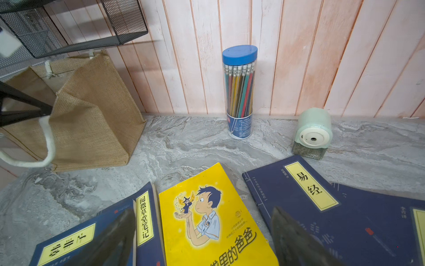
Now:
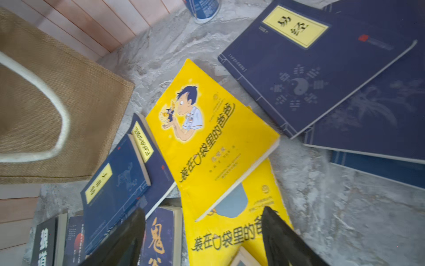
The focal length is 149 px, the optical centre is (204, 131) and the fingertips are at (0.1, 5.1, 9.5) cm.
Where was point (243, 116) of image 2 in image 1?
[263, 252]
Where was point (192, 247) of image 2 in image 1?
out of view
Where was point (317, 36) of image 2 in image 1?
[330, 205]
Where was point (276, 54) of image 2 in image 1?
[295, 202]
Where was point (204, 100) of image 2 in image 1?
[225, 210]
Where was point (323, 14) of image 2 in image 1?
[333, 189]
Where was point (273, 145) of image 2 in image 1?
out of view
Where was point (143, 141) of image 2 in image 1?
[145, 217]
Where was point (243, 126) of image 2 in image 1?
[262, 264]
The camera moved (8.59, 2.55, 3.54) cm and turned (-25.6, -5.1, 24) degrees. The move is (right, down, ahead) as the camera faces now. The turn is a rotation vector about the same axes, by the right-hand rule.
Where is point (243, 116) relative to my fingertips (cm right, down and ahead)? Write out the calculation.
In image 1: (263, 252)
Lens distortion: small
Corrected for the turn = (263, 252) rotated by (25.6, 5.1, -24) degrees = (293, 141)
Shift in x = 293 − 243 = 50 px
Pixels from centre = 293 − 204 = 89 px
Depth = (focal length × move right − pixels from centre × move ahead) / shift = (149 × 8.59 − 89 × 3.54) / 50 = (1279.91 − 315.06) / 50 = 964.85 / 50 = 19.3 cm
Right of the camera ≈ 5.1 cm
Down from the camera ≈ -1.7 cm
Offset = (right, down, depth) − fingertips = (5.1, -1.7, 19.3) − (0.1, 5.1, 9.5) = (5.0, -6.8, 9.8) cm
If I closed now, would that point be between the fingertips? no
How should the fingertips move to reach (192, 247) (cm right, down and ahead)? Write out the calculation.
In image 1: out of view, so can't triangulate
Estimated depth ≈ 21.5 cm
Right of the camera ≈ -1.8 cm
Down from the camera ≈ 15.6 cm
Offset = (right, down, depth) − fingertips = (-1.8, 15.6, 21.5) − (0.1, 5.1, 9.5) = (-1.9, 10.5, 12.0) cm
If I closed now, would that point be between the fingertips? no
